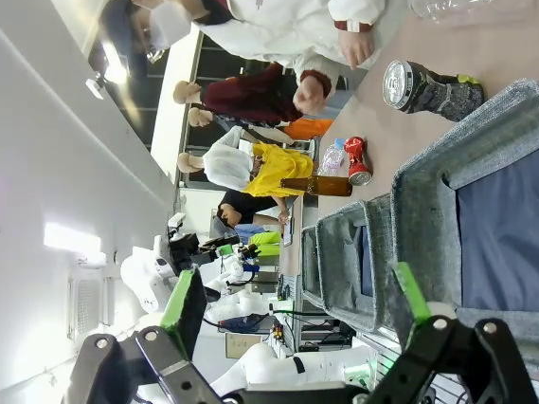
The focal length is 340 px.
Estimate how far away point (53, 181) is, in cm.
217.0
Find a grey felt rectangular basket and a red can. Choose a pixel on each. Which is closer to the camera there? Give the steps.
Grey felt rectangular basket: pixel (532, 115), depth ≈ 25.9 cm
Red can: pixel (359, 175), depth ≈ 78.3 cm
Depths: 25.9 < 78.3
Closer to the camera: grey felt rectangular basket
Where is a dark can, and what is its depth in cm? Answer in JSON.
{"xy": [412, 88], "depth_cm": 35.2}
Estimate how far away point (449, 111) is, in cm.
38.4
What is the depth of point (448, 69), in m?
0.462
